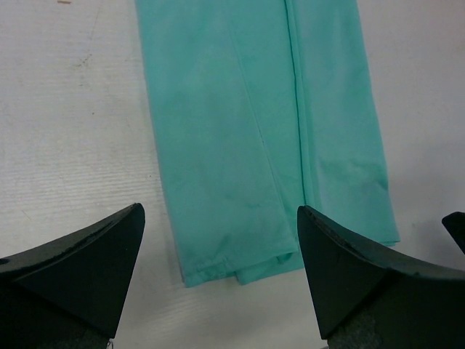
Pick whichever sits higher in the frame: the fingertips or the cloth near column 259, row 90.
the cloth near column 259, row 90
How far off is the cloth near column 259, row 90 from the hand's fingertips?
17.8 centimetres
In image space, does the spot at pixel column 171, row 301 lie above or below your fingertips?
below
